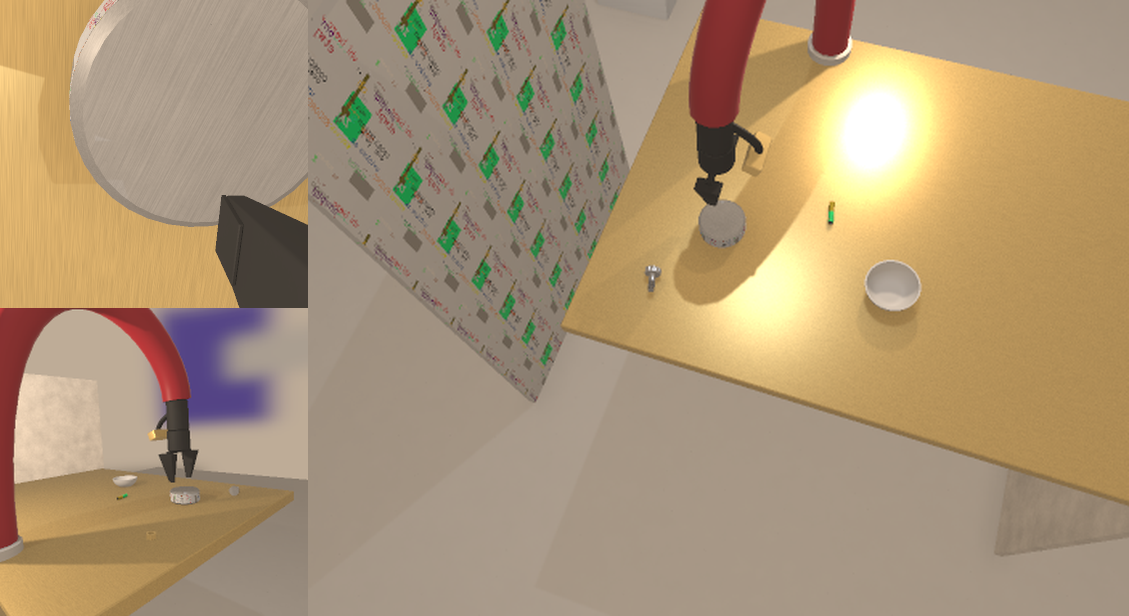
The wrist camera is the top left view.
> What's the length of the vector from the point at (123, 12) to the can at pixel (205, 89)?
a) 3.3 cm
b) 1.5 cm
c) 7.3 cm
a
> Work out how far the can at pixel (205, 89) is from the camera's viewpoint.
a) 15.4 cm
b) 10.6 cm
a
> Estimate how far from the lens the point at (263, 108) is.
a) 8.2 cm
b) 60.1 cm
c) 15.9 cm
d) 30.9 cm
c
